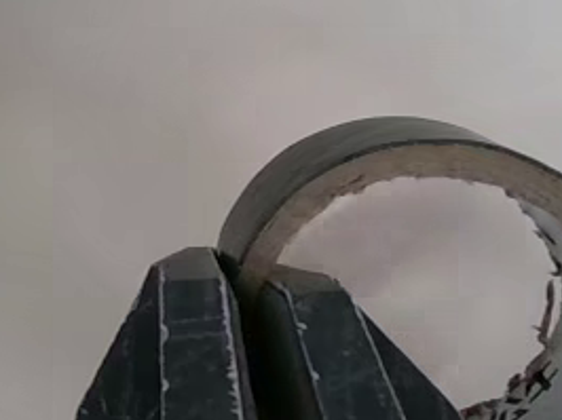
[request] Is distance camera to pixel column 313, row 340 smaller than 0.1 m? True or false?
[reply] True.
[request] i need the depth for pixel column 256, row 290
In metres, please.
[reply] 0.100 m.
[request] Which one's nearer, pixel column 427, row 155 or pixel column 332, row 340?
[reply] Pixel column 332, row 340.
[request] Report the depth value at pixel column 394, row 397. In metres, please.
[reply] 0.071 m.
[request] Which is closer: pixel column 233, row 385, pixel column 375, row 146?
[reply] Pixel column 233, row 385.
